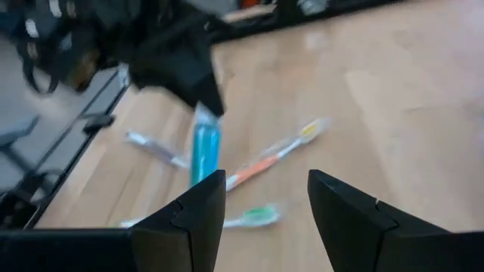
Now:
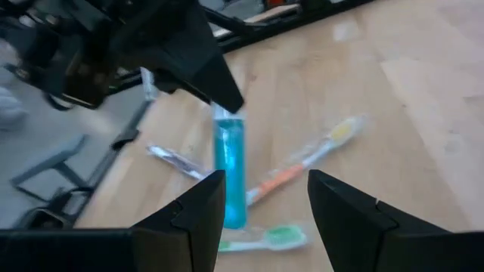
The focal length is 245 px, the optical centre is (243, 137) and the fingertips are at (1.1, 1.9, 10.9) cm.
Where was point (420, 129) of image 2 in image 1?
[371, 132]
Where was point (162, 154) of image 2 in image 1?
[142, 141]
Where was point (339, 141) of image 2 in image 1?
[307, 139]
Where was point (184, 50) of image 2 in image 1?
[184, 61]
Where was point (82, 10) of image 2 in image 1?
[108, 12]
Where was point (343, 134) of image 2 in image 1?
[311, 132]
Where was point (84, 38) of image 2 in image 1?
[95, 33]
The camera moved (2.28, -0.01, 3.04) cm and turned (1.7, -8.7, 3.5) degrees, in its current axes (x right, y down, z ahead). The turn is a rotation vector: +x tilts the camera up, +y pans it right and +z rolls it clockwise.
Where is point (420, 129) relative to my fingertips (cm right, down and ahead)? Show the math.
Same point in image 1: (371, 132)
Lens distortion: small
With the camera's turn undone = (371, 132) rotated by (-1.7, 8.7, -3.5) degrees = (422, 129)
Parallax in x = 422 - 420 = 2 px, too small to triangulate
Estimated depth ≈ 22.1 cm
Right of the camera = (x - centre x) · depth / focal length = (420 - 243) · 22.1 / 245 = 16.0 cm
Down from the camera = (y - centre y) · depth / focal length = (129 - 137) · 22.1 / 245 = -0.7 cm
From the fingertips = (right, down, depth) - fingertips = (16.0, -0.7, 22.1) - (1.1, 1.9, 10.9) = (14.9, -2.6, 11.2) cm
Between the fingers? no
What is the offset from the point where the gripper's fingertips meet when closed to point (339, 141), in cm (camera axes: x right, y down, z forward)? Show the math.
Same point in image 1: (307, 139)
Lens distortion: small
With the camera's turn undone = (307, 139) rotated by (-1.7, 8.7, -3.5) degrees = (349, 141)
Parallax in x = 349 - 339 = 10 px
Pixels from centre = 349 - 243 = 106 px
Depth = (focal length · move right - pixels from centre · move ahead) / parallax = (245 · 2.28 - 106 · 3.04) / 10 = (558.6 - 322.24) / 10 = 236.36 / 10 = 23.6 cm
Right of the camera = (x - centre x) · depth / focal length = (339 - 243) · 23.6 / 245 = 9.2 cm
Down from the camera = (y - centre y) · depth / focal length = (141 - 137) · 23.6 / 245 = 0.4 cm
From the fingertips = (right, down, depth) - fingertips = (9.2, 0.4, 23.6) - (1.1, 1.9, 10.9) = (8.1, -1.5, 12.7) cm
Between the fingers? no
